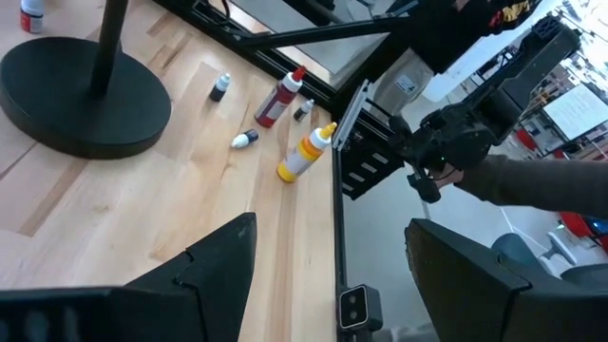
### If the red bottle at (283,93) switched sides relative to the gripper, would it end up on the camera's left?
No.

### If the gripper's shell got scuffed by the red bottle at (283,93), which side, left or right in the camera's view, would the scuff least likely be on?
Right.

